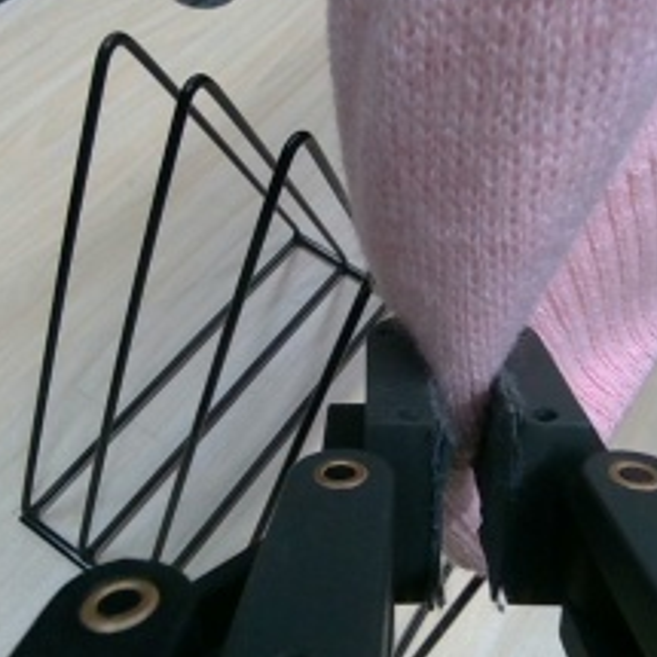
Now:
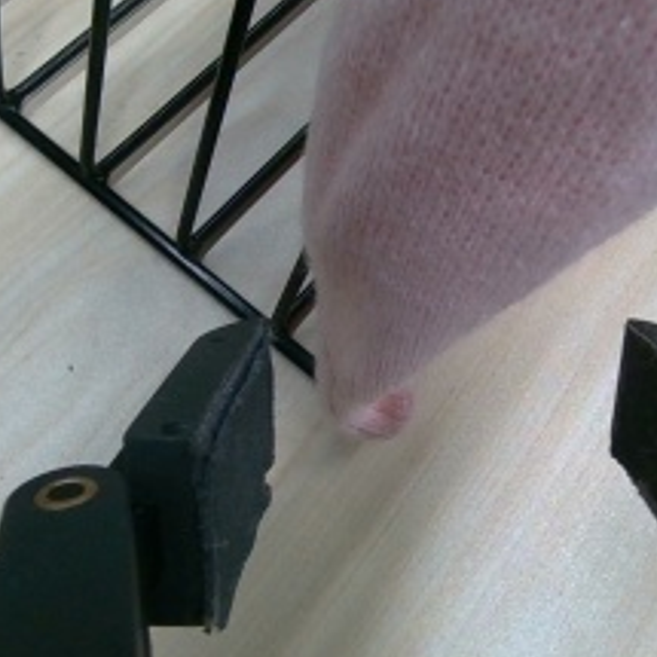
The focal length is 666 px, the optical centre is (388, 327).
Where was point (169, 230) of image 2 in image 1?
hidden
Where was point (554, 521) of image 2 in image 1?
out of view
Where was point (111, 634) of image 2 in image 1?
on the gripper
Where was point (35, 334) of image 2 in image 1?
out of view
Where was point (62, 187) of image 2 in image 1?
hidden
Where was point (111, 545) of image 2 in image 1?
on the gripper
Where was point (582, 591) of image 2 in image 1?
out of view
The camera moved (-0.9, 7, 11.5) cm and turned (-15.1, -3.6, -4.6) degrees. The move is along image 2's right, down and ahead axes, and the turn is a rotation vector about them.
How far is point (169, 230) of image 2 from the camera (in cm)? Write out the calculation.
Same point in image 1: hidden, so can't triangulate
Depth by eye ≈ 17.5 cm
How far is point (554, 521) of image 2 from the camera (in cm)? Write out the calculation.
Same point in image 1: out of view, so can't triangulate
Depth by eye ≈ 16.8 cm
